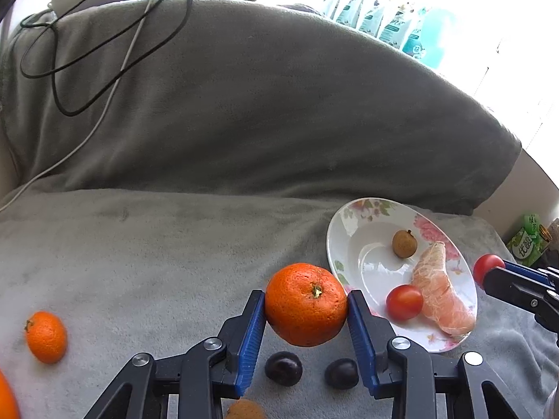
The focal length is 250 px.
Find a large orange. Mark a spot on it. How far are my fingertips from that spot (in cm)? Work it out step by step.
Where the fingertips would meet: at (306, 297), depth ≈ 13.1 cm
Large orange: at (306, 302), depth ≈ 10.1 cm
Ahead = object depth - fingertip depth = 10.1 - 13.1 = -3.0 cm
Right of the fingertips ≈ 0.0 cm
Down from the fingertips ≈ -0.6 cm
Total distance = √(ahead² + right² + down²) = √((-3.0)² + 0.0² + (-0.6)²) = 3.1 cm
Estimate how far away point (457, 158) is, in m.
0.32
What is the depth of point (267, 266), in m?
0.20
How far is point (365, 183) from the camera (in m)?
0.32
